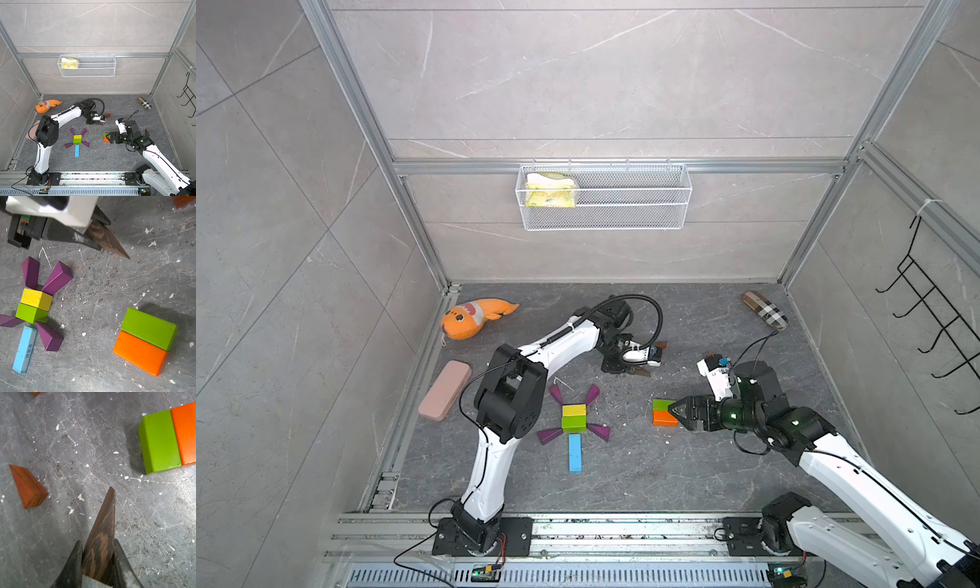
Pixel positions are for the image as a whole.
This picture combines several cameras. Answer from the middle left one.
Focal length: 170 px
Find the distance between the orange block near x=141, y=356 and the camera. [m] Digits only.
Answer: 0.20
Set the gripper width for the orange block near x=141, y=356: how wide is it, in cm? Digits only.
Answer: 3
